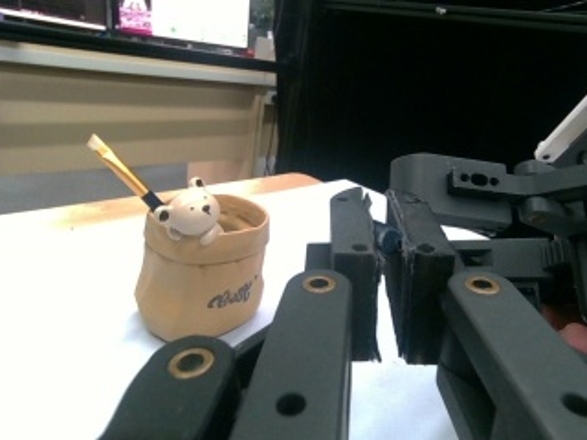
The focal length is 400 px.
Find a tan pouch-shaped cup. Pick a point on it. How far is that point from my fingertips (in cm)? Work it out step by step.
Where the fingertips would meet: at (371, 227), depth ≈ 11.2 cm
Tan pouch-shaped cup: at (199, 286), depth ≈ 23.6 cm
Ahead = object depth − fingertip depth = 23.6 − 11.2 = 12.4 cm
Right of the fingertips ≈ -9.1 cm
Down from the fingertips ≈ 3.8 cm
Distance = √(ahead² + right² + down²) = √(12.4² + (-9.1)² + 3.8²) = 15.8 cm
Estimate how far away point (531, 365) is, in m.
0.055
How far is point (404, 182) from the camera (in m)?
0.134
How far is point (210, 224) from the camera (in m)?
0.222
